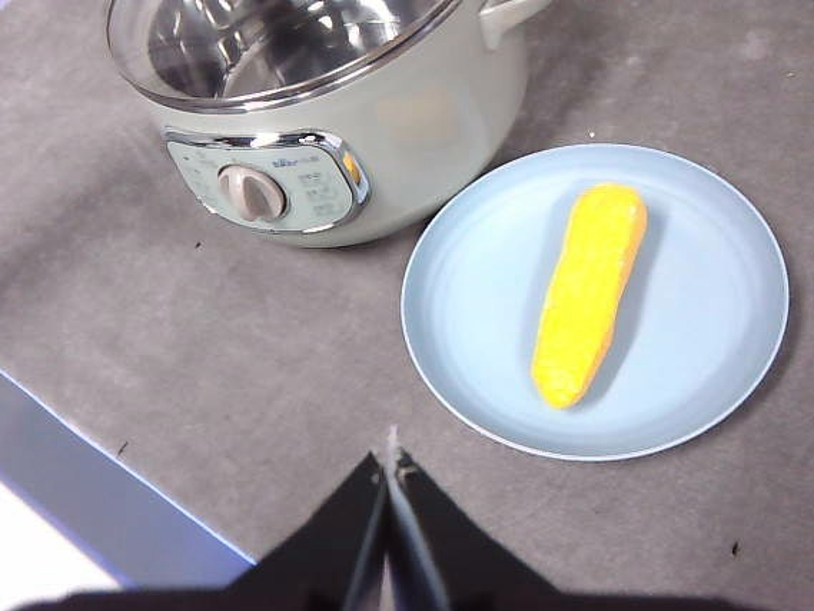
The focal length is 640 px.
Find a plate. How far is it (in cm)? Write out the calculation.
Position in the image: (721, 286)
Endpoints: (401, 303), (788, 303)
Size in pixels = 788 - 401 = 387 px
Physical size ≈ 19.9 cm
Depth = focal length × physical size / size in pixels = 640 × 19.9 / 387 = 32.9 cm
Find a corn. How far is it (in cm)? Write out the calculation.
Position in the image: (585, 292)
Endpoints: (551, 406), (619, 184)
Size in pixels = √((619 - 551)² + (406 - 184)²) = 232 px
Physical size ≈ 13.0 cm
Depth = focal length × physical size / size in pixels = 640 × 13.0 / 232 = 35.9 cm
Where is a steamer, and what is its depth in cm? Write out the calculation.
Position in the image: (407, 128)
Endpoints: (156, 124), (512, 124)
Size in pixels = 512 - 156 = 356 px
Physical size ≈ 21.3 cm
Depth = focal length × physical size / size in pixels = 640 × 21.3 / 356 = 38.3 cm
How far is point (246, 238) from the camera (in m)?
0.47
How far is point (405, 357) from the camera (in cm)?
38.8
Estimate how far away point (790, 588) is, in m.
0.28
